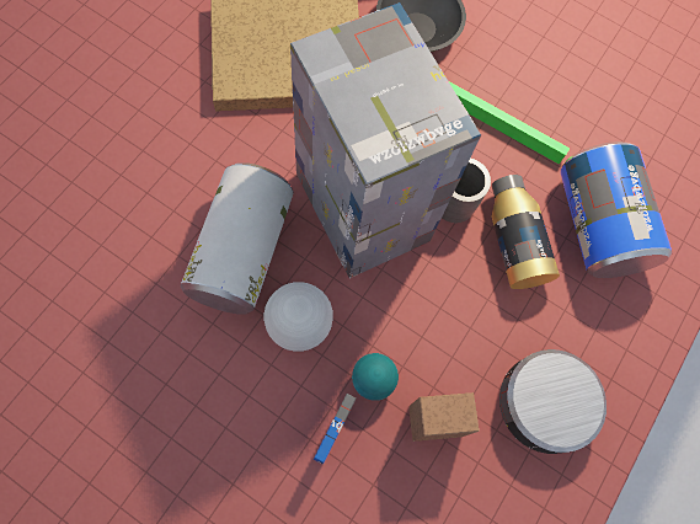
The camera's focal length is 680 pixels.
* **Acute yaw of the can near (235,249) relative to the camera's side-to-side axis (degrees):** 74
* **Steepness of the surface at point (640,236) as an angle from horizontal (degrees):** 4
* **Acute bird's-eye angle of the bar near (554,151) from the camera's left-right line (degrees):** 32
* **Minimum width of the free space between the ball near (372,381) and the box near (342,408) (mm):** 7
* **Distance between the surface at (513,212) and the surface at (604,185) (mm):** 83
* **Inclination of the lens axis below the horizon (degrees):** 72
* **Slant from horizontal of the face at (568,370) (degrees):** 0
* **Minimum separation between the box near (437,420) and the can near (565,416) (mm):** 36
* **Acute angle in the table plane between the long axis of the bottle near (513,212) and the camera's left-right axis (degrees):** 80
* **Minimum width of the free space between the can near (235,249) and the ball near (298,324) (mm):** 9
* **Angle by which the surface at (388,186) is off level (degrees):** 90
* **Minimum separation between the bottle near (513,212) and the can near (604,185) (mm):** 27
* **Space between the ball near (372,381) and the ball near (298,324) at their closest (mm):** 34
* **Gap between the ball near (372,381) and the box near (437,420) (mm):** 18
